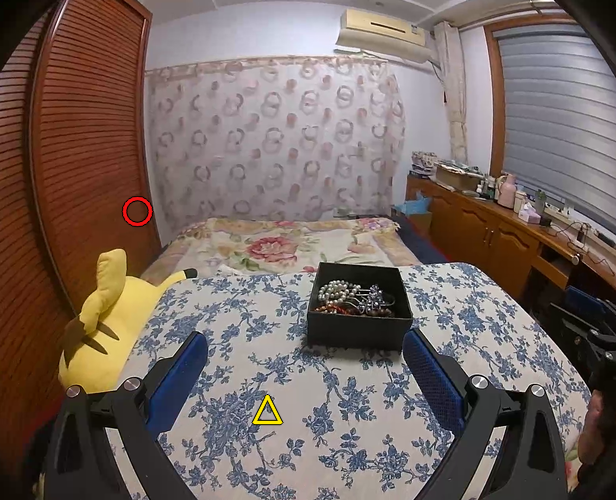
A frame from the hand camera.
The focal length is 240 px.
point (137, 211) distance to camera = 97 cm
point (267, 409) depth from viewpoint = 21 cm
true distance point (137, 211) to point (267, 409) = 116 cm
